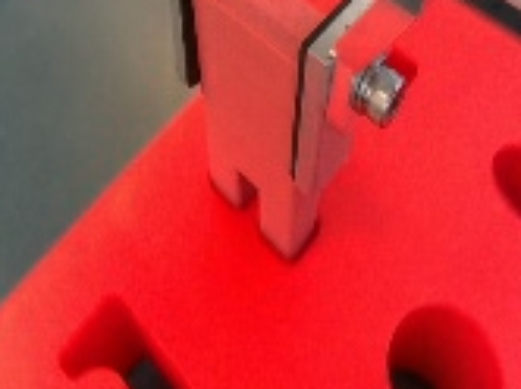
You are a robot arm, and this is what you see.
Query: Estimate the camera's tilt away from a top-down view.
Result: approx. 34 degrees
